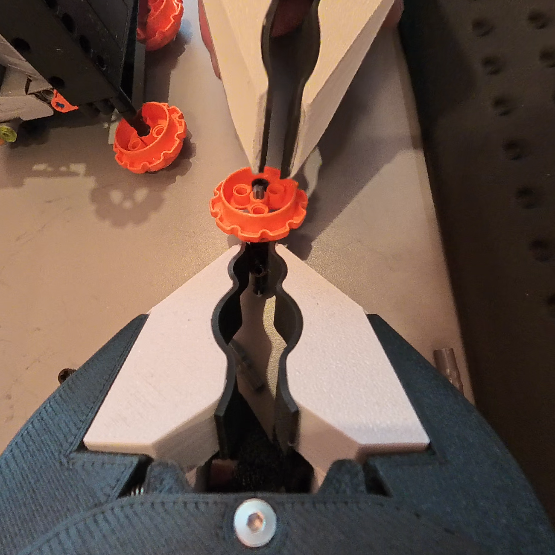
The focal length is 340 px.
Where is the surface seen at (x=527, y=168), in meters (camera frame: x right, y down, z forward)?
(0.098, -0.042, 0.144)

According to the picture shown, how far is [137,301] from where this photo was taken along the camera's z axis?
0.158 m

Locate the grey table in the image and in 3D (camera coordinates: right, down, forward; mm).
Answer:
(48, 274), at (-116, -1, 165)

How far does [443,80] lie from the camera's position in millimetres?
163

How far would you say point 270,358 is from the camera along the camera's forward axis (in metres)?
0.147

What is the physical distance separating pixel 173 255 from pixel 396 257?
0.341 ft

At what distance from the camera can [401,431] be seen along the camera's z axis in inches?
2.61

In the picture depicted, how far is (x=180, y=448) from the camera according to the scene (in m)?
0.064

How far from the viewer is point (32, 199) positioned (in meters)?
0.178

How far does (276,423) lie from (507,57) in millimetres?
182

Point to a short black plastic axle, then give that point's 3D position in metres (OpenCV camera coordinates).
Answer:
(258,276), at (-0.009, 0.000, 0.147)

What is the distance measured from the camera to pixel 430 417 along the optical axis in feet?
0.227

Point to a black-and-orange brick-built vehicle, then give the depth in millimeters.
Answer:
[17,8], 109 millimeters

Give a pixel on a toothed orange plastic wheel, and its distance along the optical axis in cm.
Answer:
[258, 203], 13.6 cm

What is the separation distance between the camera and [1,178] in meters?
0.184

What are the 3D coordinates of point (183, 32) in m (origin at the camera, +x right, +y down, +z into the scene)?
(-0.057, -0.145, 0.205)
